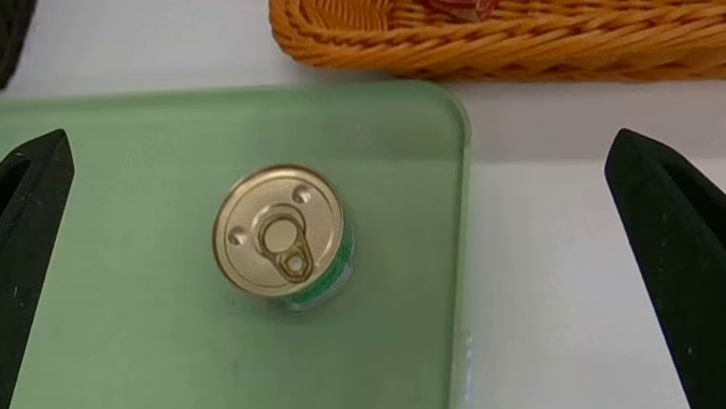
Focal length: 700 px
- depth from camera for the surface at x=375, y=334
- 340 mm
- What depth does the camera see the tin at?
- 329 mm
